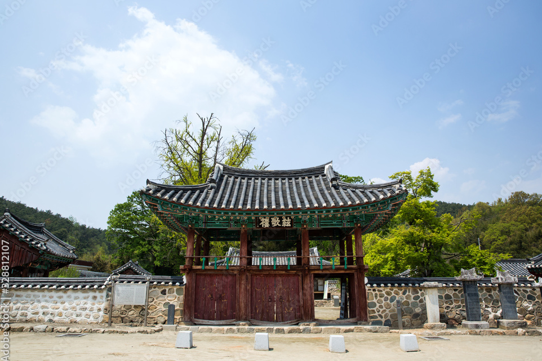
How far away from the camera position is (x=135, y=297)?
1319 cm

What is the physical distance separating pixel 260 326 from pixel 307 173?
7679mm

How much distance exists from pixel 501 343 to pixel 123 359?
36.0 feet

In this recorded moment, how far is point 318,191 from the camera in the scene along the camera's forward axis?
48.1ft

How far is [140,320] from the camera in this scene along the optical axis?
1312 cm

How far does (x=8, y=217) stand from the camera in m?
16.9

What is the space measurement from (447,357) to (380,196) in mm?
6017

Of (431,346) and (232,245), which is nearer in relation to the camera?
(431,346)

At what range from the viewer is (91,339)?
10350 mm

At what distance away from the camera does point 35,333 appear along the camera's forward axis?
38.3 ft

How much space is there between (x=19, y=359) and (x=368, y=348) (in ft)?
28.6

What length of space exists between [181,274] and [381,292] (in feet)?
104

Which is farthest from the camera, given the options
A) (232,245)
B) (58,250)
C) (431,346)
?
(232,245)

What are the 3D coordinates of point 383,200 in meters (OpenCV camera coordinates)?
(4.32, 0.79, 12.61)

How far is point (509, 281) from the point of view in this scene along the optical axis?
503 inches

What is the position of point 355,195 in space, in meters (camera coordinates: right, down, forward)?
(3.53, 0.62, 13.78)

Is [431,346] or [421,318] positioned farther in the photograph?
[421,318]

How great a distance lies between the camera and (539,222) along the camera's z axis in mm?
60522

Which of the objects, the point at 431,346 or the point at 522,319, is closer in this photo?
the point at 431,346

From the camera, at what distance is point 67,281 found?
13690 mm

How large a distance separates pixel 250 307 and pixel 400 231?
9949 mm

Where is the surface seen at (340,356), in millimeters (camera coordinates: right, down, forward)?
(1751, 4428, 8238)

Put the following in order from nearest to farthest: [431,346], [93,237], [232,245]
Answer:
[431,346] → [232,245] → [93,237]
